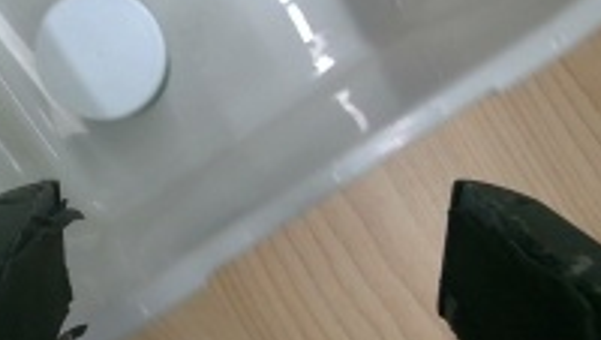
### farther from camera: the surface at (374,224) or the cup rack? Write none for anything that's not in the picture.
none

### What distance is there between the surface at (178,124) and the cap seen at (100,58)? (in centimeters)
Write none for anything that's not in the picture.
6.3 cm

